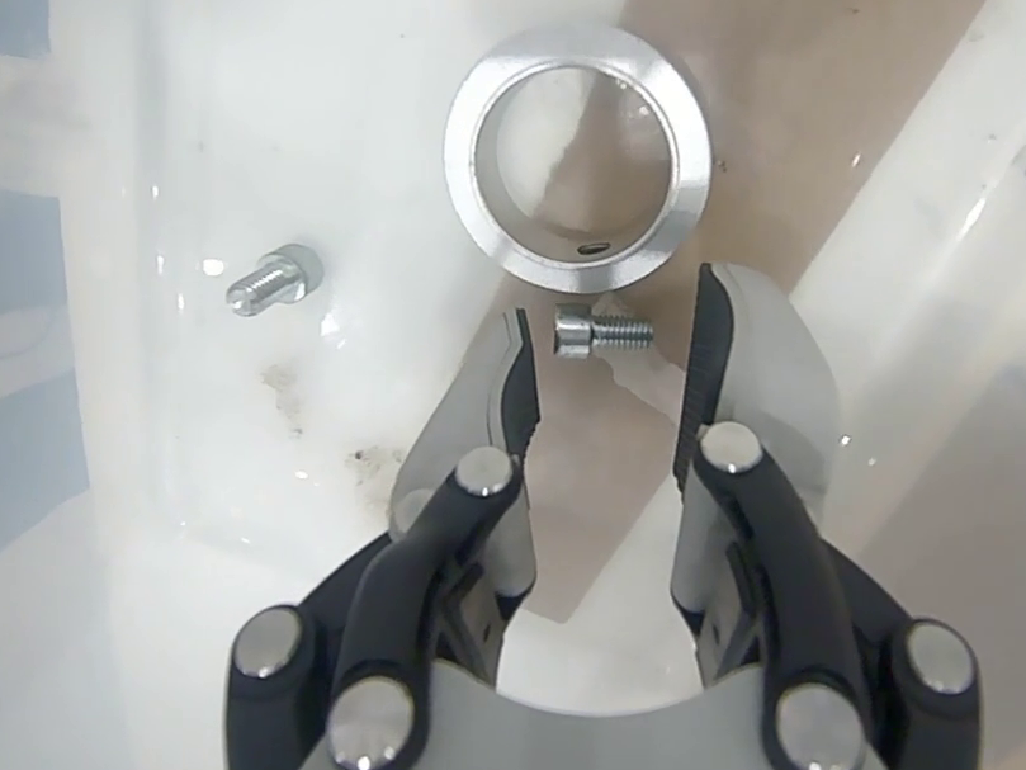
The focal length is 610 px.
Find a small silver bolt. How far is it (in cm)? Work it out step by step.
Location: (600, 335)
Endpoints: (554, 330), (652, 330)
Size in the image = 652 − 554 = 98 px
Real size ≈ 2.2 cm
Distance = focal length × real size ÷ size in the image = 610 × 2.2 ÷ 98 = 13.7 cm
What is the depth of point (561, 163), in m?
0.13
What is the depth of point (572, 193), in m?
0.13
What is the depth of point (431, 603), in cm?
7.1
